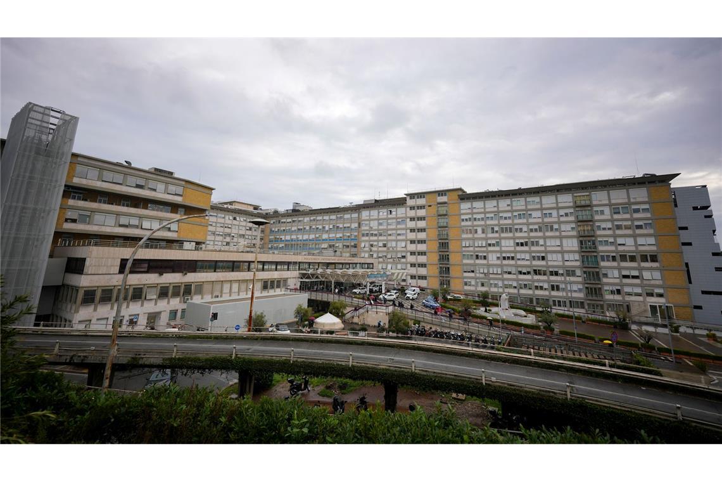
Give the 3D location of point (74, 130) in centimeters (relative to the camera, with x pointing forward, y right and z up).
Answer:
(2164, -2397, 924)

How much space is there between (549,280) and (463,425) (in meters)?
52.8

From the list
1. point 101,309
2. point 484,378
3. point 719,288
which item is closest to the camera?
point 484,378

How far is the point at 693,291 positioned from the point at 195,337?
71546 mm

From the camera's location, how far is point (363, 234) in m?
68.6

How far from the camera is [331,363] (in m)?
12.8

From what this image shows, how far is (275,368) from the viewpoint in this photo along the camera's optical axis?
12.8 m

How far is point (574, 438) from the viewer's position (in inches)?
219

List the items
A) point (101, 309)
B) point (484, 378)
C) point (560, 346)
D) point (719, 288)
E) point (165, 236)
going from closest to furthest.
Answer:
point (484, 378)
point (101, 309)
point (560, 346)
point (165, 236)
point (719, 288)

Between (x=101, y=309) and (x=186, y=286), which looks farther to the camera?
(x=186, y=286)

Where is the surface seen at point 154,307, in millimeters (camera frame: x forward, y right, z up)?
(23781, -19002, -6082)

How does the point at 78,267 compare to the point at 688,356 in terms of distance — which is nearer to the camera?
the point at 78,267

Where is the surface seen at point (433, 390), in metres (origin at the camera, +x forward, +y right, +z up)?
(11.68, 3.27, -6.73)

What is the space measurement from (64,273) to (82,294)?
14.1 feet

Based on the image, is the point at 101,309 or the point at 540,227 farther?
the point at 540,227

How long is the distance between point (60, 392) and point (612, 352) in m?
35.2

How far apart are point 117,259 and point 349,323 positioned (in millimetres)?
23558

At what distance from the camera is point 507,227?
52719 millimetres

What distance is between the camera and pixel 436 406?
6547 mm

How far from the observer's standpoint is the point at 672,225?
40438 millimetres

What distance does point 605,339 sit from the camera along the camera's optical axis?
28.4 meters

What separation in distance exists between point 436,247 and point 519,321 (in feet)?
88.1

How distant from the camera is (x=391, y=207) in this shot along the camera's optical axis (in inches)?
2601
